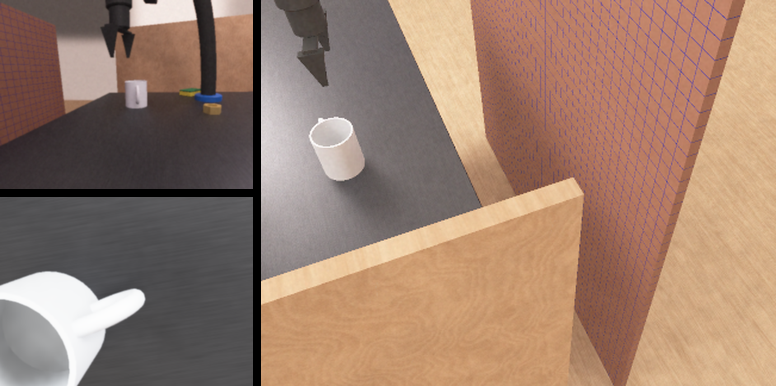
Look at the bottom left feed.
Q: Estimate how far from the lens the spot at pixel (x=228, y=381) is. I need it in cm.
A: About 28.7cm.
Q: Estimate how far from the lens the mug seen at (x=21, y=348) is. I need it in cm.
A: About 29.7cm.
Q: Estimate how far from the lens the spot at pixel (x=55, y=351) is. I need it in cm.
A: About 29.5cm.
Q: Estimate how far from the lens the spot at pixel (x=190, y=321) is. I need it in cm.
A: About 28.3cm.
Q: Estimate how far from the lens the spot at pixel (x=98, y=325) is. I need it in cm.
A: About 21.4cm.
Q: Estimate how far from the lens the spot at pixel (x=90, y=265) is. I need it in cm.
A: About 28.6cm.
